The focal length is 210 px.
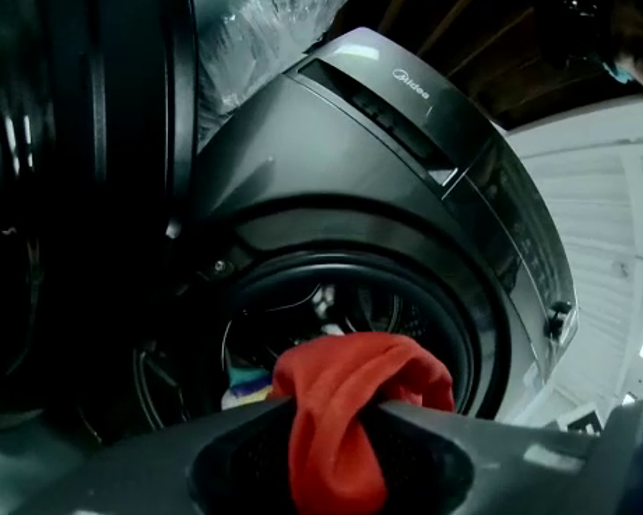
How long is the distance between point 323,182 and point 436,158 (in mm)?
115

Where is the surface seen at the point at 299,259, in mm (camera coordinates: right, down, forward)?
(-20, 2, 194)

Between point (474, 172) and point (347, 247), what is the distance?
15.2 cm

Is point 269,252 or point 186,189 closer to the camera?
point 186,189

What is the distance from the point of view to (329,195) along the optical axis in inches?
7.01

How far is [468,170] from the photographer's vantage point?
18.2 centimetres

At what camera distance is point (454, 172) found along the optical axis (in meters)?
0.182

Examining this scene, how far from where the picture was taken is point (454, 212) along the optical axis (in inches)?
7.16

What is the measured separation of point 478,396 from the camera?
21.0 centimetres

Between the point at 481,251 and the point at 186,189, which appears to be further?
the point at 481,251

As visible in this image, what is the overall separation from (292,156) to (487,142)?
0.670ft

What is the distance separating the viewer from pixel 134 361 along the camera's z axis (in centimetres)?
19.0

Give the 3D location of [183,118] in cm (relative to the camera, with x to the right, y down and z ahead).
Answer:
(-8.3, -8.9, 10.8)

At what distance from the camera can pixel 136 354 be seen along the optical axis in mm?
191

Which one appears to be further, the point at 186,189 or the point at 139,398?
the point at 139,398

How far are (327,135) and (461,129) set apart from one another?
14.0 centimetres

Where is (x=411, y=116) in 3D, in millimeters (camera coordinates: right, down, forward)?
(86, -140, 183)

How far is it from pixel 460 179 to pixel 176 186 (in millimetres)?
239

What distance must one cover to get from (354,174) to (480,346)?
241mm

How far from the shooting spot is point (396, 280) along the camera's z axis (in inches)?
7.70

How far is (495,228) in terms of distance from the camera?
0.183m
